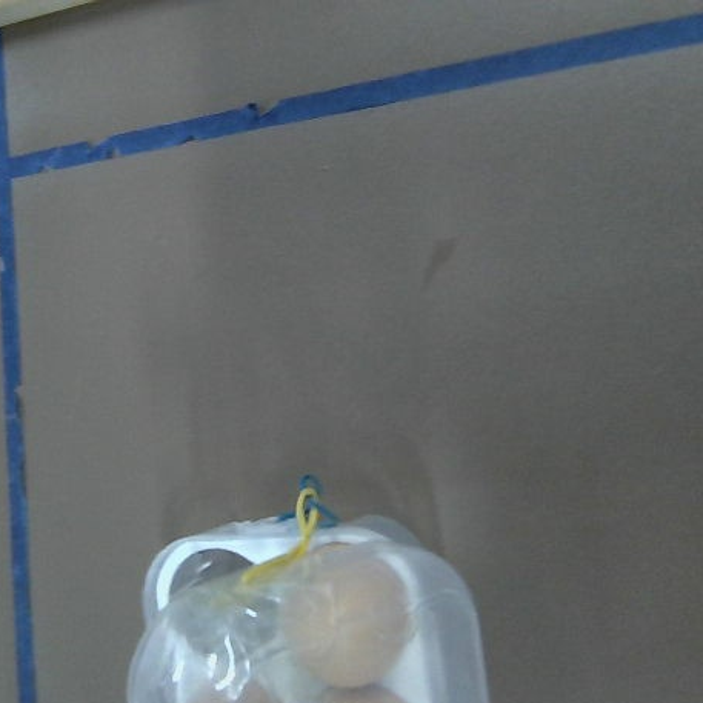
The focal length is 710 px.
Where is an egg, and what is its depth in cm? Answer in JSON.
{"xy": [346, 611], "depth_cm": 22.3}
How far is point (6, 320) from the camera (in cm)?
33.2
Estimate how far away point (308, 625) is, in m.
0.227
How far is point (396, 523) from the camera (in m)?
0.267
